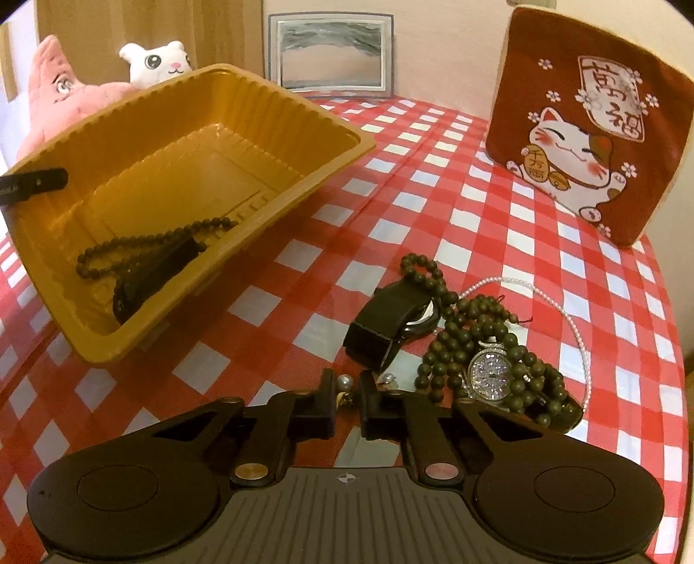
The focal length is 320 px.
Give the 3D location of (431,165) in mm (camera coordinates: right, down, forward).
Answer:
(99, -156, 345)

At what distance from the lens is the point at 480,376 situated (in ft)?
0.53

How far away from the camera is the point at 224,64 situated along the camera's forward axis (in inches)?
10.60

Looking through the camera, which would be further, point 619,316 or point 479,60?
point 479,60

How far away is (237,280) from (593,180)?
371 millimetres

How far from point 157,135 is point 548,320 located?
38.6cm

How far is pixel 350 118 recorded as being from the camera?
44.2 centimetres

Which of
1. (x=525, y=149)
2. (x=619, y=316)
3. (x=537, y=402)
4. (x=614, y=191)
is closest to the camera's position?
(x=537, y=402)

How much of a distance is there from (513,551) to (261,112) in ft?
1.18

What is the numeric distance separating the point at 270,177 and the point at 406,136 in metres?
0.22

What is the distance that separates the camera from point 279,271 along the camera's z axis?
22.8 cm

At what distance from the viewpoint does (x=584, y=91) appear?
0.717 ft

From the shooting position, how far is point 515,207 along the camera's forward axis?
0.981 feet

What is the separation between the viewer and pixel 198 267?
6.04 inches

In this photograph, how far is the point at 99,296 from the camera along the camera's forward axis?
18.4 cm

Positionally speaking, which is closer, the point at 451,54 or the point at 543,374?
the point at 543,374

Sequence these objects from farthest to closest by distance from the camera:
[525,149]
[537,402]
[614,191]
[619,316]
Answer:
[525,149], [614,191], [619,316], [537,402]

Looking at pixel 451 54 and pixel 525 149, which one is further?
pixel 451 54

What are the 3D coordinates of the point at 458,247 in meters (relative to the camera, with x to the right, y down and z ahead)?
(0.091, -0.043, 0.251)

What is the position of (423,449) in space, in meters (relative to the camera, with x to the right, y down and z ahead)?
(0.017, 0.033, 0.064)

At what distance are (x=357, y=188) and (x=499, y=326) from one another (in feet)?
0.65

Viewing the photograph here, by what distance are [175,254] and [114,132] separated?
16.1cm

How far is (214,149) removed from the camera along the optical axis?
29.0 cm
